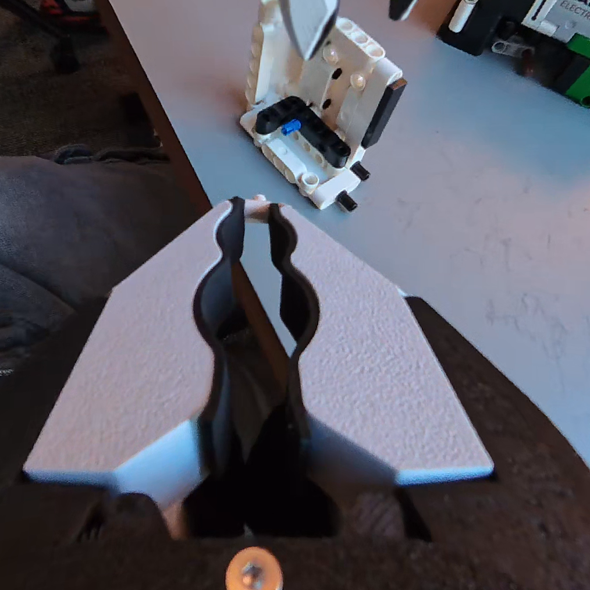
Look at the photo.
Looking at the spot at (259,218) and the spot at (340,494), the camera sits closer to the spot at (340,494).
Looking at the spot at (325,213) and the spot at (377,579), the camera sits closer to the spot at (377,579).
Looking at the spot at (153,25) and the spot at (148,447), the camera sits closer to the spot at (148,447).
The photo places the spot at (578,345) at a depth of 197 millimetres.
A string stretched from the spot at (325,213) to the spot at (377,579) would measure 162 millimetres.
